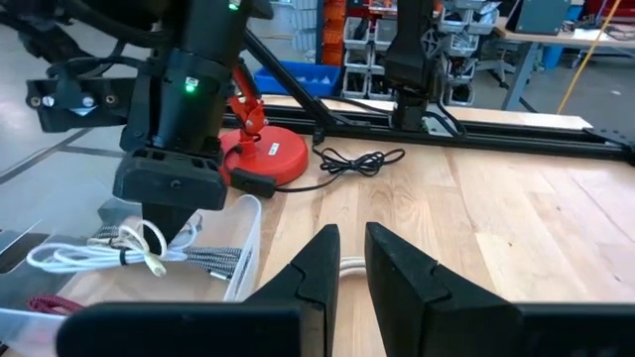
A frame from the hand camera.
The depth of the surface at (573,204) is 43 centimeters.
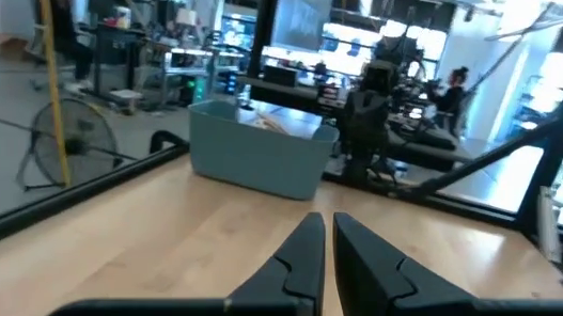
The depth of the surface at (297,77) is 119 centimeters.
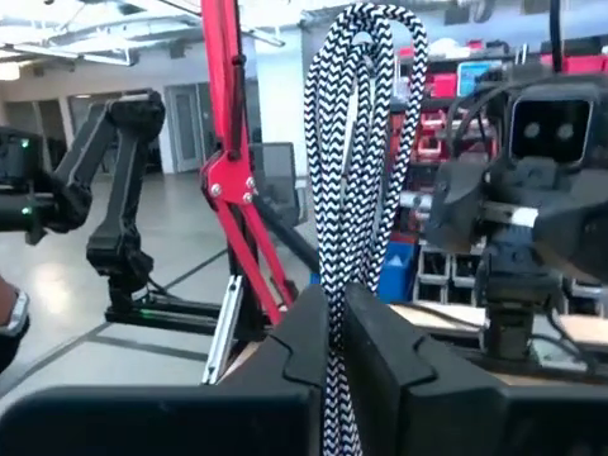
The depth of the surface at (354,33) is 11 centimeters.
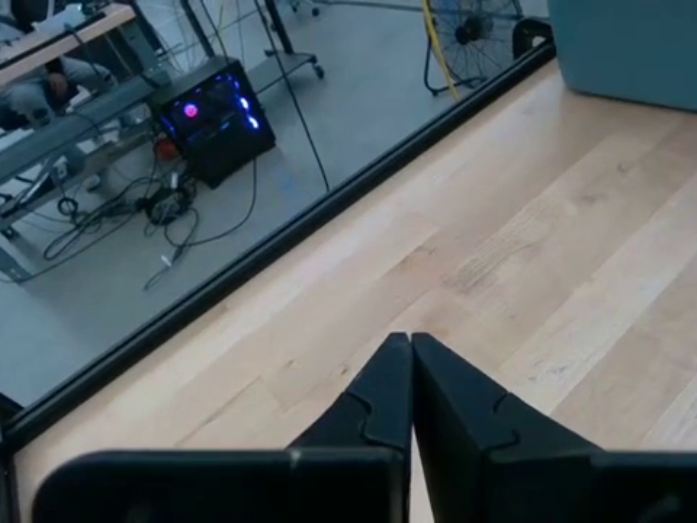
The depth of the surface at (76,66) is 244 centimeters.
